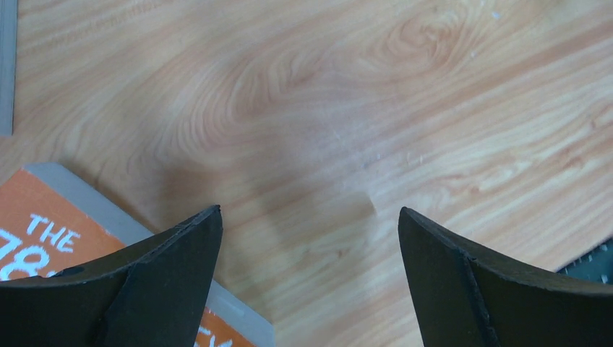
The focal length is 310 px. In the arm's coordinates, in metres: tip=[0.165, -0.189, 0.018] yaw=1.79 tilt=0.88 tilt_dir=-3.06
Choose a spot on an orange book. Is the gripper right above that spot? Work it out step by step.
Orange book: at (43, 231)
Going straight down, the gripper lands at: (304, 209)
Error right in the picture ≈ -0.105 m
Error up in the picture ≈ -0.004 m
Picture right, in the arm's axes = (cos(yaw), sin(yaw)) = (cos(1.79), sin(1.79)) = (-0.217, 0.976)
Picture up, in the arm's axes = (-sin(yaw), cos(yaw)) = (-0.976, -0.217)
Move = error right · picture right + error up · picture up = -0.105 · (-0.217, 0.976) + (-0.004) · (-0.976, -0.217) = (0.027, -0.102) m
New position = tip + move = (0.165, -0.189) + (0.027, -0.102) = (0.192, -0.291) m
Distance to move = √(0.027² + (-0.102)²) = 0.106 m
Lined up (within 0.02 m)? 0.106 ≥ 0.02, so no
